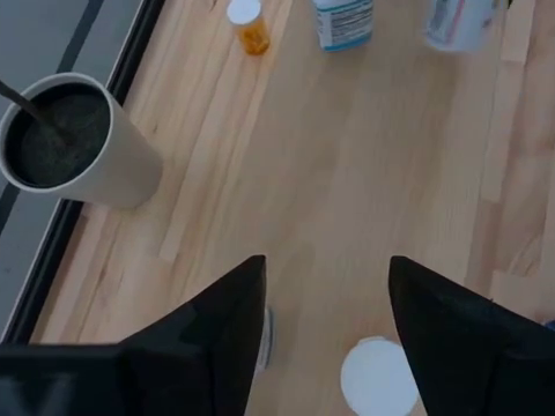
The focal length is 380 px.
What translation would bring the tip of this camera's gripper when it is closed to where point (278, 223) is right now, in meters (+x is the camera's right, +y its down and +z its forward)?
(-0.016, -0.007, 0.201)

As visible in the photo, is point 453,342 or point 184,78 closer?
point 453,342

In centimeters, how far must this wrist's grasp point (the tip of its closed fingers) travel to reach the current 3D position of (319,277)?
18.8

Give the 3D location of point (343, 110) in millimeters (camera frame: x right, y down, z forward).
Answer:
(58, -85, 325)

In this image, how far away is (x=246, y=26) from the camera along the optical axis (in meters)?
0.479

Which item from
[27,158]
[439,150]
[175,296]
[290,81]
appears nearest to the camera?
[439,150]

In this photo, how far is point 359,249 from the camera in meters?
0.293

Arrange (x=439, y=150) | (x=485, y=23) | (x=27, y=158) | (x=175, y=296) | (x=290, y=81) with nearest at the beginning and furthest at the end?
(x=485, y=23) < (x=439, y=150) < (x=290, y=81) < (x=27, y=158) < (x=175, y=296)

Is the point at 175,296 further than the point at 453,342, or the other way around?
the point at 175,296

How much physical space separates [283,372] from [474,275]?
0.257m

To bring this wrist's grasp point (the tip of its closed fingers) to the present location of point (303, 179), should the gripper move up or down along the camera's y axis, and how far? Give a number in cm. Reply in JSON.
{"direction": "up", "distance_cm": 4.4}

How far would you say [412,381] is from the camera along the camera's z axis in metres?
0.206

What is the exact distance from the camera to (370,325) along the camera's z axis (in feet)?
0.910

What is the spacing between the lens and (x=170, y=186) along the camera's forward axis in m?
0.507

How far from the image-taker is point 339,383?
0.271 metres

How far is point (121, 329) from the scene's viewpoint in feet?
1.543

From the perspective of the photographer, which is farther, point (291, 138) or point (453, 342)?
point (291, 138)

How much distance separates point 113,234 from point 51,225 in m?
0.085

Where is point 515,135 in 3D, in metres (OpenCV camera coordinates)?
(0.289, -0.088, 0.437)

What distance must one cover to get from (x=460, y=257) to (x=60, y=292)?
481 millimetres

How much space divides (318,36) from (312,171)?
128mm

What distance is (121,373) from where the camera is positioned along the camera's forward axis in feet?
0.112

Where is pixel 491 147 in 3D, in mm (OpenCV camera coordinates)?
(261, -74, 439)

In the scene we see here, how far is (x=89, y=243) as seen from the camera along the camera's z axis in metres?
0.509

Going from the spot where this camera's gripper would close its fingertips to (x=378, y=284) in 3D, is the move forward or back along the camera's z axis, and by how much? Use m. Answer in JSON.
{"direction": "forward", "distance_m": 0.175}

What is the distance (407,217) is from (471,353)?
238 mm

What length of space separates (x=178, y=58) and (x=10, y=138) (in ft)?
0.814
